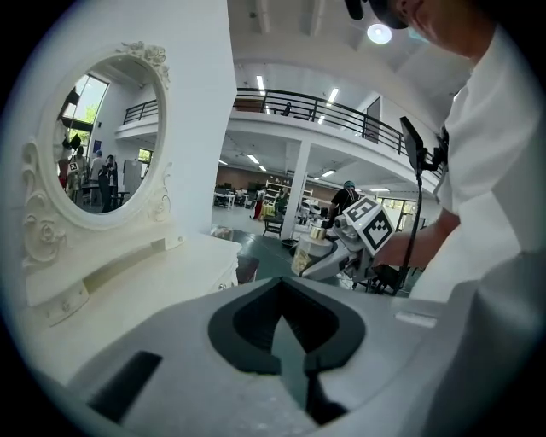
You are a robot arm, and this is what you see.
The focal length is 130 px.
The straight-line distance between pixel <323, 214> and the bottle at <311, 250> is 3.1m.
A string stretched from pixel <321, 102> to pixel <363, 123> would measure 1.3m.
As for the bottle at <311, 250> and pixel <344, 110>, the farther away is pixel <344, 110>.
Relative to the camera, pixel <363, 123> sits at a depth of 2.6m.
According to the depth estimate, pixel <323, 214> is 3.1m from the camera.
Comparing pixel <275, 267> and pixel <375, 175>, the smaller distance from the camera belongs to pixel <275, 267>.
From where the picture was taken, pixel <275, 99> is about 2.8m away.
